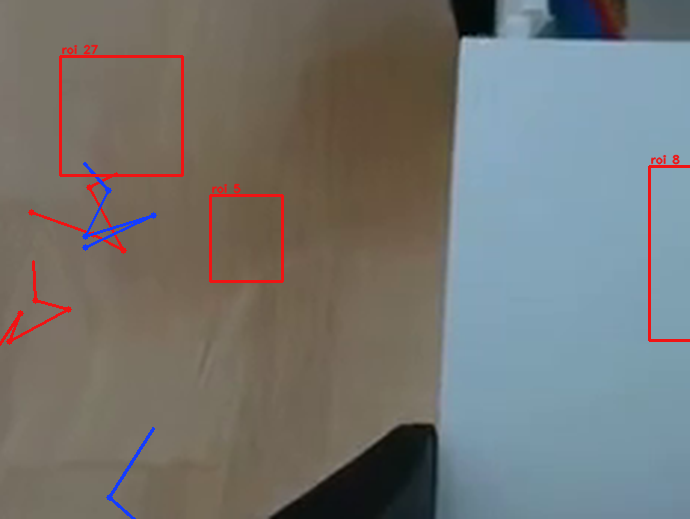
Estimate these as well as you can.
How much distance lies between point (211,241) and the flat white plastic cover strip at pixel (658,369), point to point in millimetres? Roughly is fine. 116
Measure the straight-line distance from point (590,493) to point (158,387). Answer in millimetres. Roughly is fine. 107
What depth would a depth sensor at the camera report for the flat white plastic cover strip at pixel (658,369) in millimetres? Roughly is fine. 102
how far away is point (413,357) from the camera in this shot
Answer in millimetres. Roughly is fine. 176
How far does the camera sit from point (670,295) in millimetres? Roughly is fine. 106
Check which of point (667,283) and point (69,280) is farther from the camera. point (69,280)
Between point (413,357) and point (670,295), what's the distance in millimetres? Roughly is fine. 75
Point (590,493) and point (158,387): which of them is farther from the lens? point (158,387)
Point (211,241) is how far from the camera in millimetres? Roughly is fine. 201
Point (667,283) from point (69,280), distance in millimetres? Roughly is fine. 132
